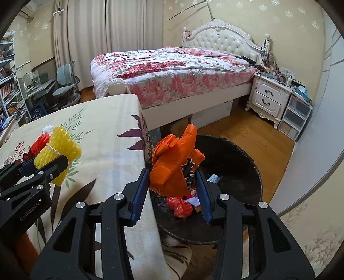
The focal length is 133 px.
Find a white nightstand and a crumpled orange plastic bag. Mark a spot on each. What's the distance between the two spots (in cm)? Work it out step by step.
White nightstand: at (271, 101), depth ≈ 125.2 cm
Crumpled orange plastic bag: at (172, 163), depth ≈ 10.7 cm
Gap across the image ≈ 131.0 cm
Depth gap = 125.2 - 10.7 = 114.5 cm
Distance = √(gap across the image² + depth gap²) = √(131.0² + 114.5²) = 174.0 cm
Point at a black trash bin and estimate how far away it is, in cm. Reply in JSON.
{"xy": [242, 154], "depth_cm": 30.7}
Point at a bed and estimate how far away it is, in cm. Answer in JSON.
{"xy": [167, 70], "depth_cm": 74.4}
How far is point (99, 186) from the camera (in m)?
0.17
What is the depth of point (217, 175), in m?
0.38
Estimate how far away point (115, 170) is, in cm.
19.2
